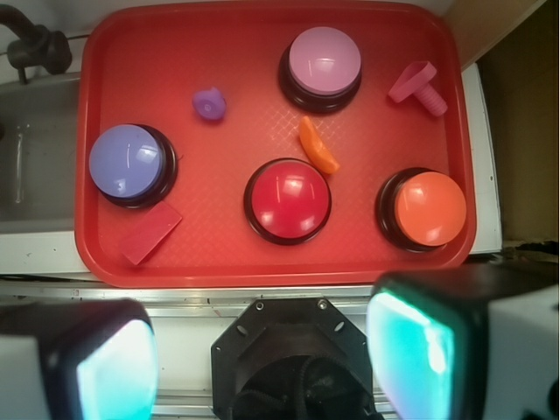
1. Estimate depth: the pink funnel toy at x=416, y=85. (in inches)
Roughly 10.8 in.
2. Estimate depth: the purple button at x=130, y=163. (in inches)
Roughly 10.5 in.
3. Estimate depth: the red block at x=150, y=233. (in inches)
Roughly 11.4 in.
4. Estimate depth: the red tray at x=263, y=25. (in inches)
Roughly 12.3 in.
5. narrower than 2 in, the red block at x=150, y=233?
Yep.
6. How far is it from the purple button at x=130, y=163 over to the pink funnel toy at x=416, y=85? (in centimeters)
Roughly 28.7 cm.
